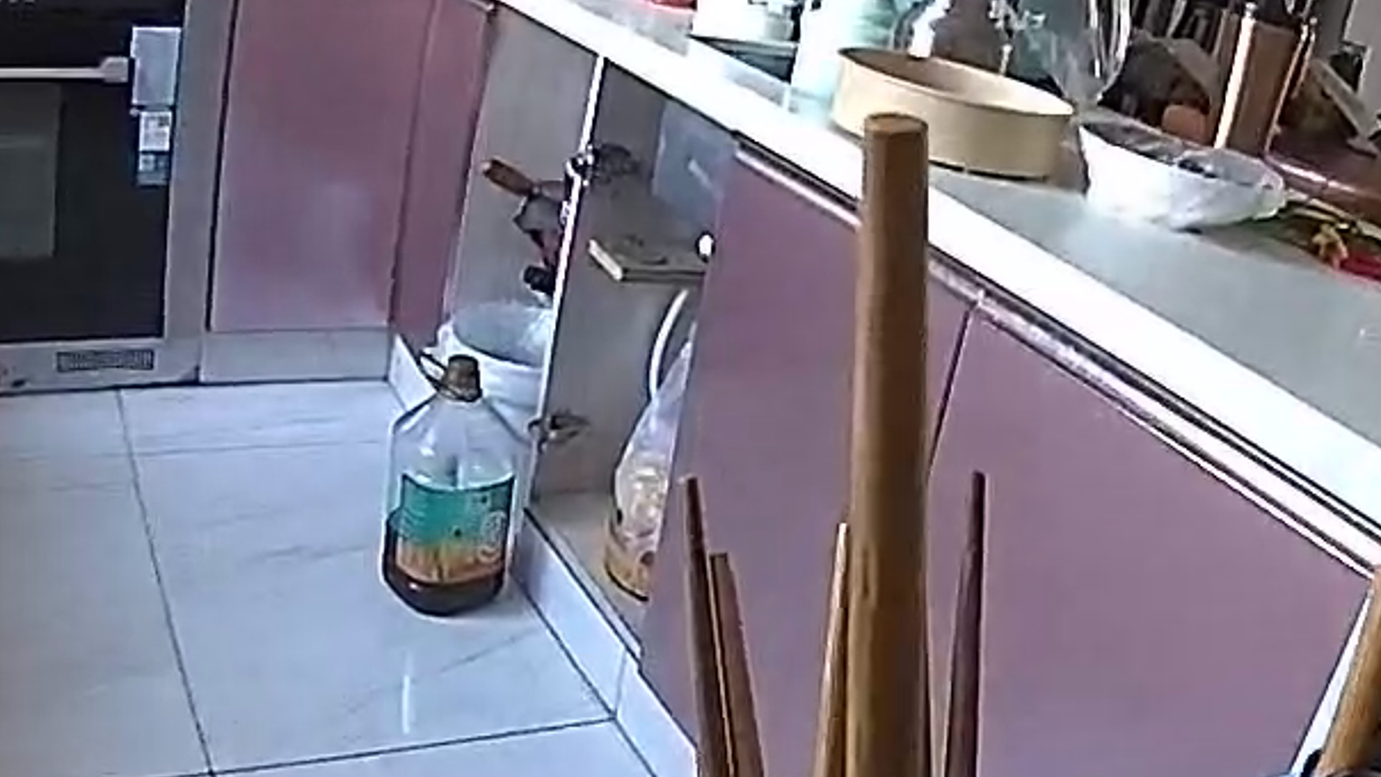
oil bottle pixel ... (446, 499)
